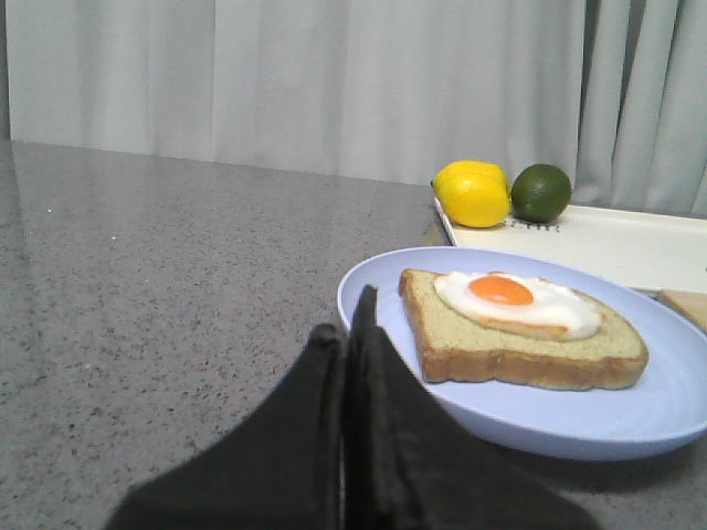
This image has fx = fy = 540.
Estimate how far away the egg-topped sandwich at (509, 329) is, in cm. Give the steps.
Real size ≈ 14.1 cm
Endpoints: (410, 323), (640, 337)
Size in the image = √((640 - 410)² + (337 - 323)²) = 230 px
Depth = focal length · real size / size in the image = 540 · 14.1 / 230 = 33.1 cm
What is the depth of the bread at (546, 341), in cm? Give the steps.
Real size ≈ 13.6 cm
Endpoints: (410, 324), (647, 354)
Size in the image = √((647 - 410)² + (354 - 324)²) = 239 px
Depth = focal length · real size / size in the image = 540 · 13.6 / 239 = 30.7 cm
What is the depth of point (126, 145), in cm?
77.2
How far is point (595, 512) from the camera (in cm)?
22.9
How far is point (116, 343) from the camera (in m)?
0.312
